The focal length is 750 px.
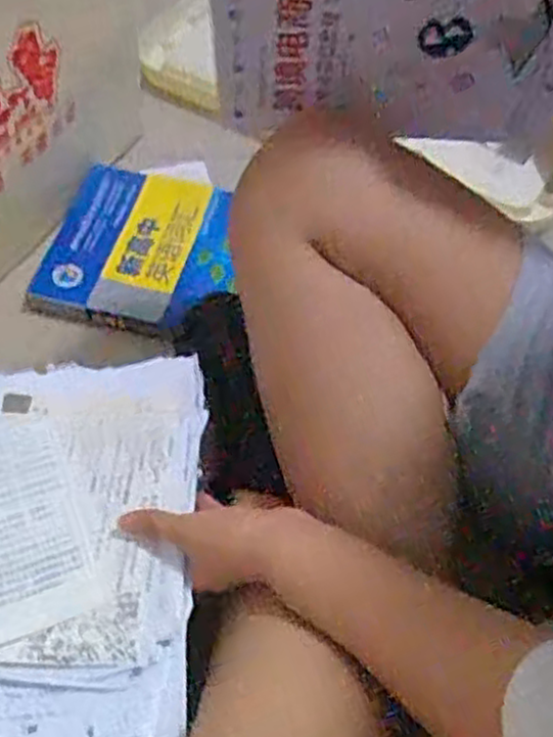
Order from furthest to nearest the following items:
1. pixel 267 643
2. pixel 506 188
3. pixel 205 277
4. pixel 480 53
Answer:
pixel 506 188, pixel 205 277, pixel 480 53, pixel 267 643

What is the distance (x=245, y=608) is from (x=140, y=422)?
0.162 metres

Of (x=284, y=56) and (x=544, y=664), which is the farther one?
(x=284, y=56)

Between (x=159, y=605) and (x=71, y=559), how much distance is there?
70 mm

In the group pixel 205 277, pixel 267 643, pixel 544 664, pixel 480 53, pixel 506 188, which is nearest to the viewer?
pixel 544 664

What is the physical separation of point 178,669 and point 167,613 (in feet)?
0.108

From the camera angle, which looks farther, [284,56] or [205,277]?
[205,277]

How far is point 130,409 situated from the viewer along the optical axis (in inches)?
20.96

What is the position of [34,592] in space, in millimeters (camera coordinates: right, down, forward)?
(-149, 138, 454)

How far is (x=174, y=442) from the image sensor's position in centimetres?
51.2

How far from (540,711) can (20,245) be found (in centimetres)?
58.3

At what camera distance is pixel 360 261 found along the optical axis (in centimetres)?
50.5

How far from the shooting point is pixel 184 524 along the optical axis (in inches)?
18.15

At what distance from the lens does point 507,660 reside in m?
0.341

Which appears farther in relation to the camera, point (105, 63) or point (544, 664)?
point (105, 63)

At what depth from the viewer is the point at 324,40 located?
0.480 m

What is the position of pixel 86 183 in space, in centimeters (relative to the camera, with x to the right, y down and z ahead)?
(-18.1, -17.3, 75.3)

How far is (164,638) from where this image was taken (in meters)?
0.427

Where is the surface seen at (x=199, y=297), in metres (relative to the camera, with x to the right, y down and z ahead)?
(-0.069, -0.062, 0.696)

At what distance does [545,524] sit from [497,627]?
6.5 cm

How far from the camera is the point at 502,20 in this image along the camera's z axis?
46.8 centimetres

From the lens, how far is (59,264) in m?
0.718

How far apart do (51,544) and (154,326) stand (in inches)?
10.40
